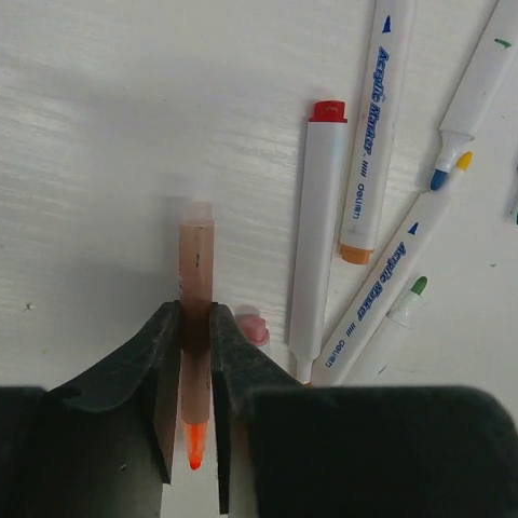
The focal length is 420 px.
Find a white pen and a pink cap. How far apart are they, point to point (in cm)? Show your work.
White pen: pixel (469, 103), depth ~ 14.5 cm
Pink cap: pixel (254, 324), depth ~ 15.9 cm
Gap in the image plane ~ 10.8 cm
Depth gap = 15.9 - 14.5 = 1.4 cm
Straight-line distance = sqrt(gap in the image plane**2 + depth gap**2) = sqrt(10.8**2 + 1.4**2) = 10.9 cm
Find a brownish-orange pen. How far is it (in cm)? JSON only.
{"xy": [195, 240], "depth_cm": 13.9}
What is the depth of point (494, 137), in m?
0.156
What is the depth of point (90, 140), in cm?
13.3
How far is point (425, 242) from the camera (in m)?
0.157
